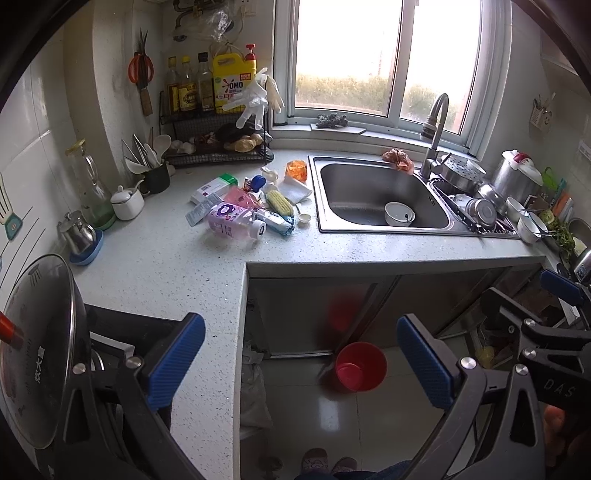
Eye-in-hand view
Between the green-capped white box seen at 214,186 and the blue-and-white wrapper seen at 277,220, the one more in the foreground is the blue-and-white wrapper.
The pink plastic bottle seen at 235,220 lies at roughly 42.4 centimeters from the camera.
The yellow detergent jug seen at 231,89 lies at a distance from the dark cup seen at 157,180 of about 35.9 centimeters.
For the table seen at 177,273 versus the dark cup seen at 157,180, closer to the camera is the table.
From the viewpoint of this photo, the surface at 285,180 is 59.2 centimeters away.
The direct distance between the white napkin seen at 296,191 and the surface at 350,272 works out to 25.3 centimeters.
The distance from the green-capped white box seen at 214,186 to the pink plastic bottle seen at 235,220 is 19.9 centimeters.
